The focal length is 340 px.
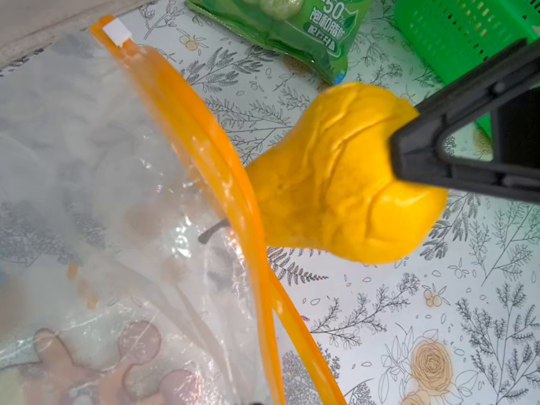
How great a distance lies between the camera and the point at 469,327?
305mm

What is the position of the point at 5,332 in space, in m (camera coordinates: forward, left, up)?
(0.191, 0.163, -0.075)

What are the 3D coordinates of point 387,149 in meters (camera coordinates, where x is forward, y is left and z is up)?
(0.136, -0.044, 0.018)

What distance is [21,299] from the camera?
7.86 inches

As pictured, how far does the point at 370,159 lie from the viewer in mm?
135

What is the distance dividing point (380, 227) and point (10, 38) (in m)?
0.29

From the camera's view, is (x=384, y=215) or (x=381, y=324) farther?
(x=381, y=324)

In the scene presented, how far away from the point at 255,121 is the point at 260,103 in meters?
0.02

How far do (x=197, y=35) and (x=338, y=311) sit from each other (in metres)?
0.26

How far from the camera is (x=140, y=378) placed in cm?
20.8

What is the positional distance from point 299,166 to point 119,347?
0.535ft

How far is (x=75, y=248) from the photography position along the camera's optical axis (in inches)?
8.69

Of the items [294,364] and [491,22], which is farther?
[491,22]

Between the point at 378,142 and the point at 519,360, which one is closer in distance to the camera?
the point at 378,142

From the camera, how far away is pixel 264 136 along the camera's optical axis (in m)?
0.31

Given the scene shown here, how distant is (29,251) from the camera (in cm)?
21.2

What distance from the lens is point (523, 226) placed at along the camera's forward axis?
36.7 cm

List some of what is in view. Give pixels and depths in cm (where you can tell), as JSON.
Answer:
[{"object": "green basket", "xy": [449, 17], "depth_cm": 36.1}, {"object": "pear", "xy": [339, 174], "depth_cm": 13.7}, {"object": "zip-top bag", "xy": [17, 179]}]
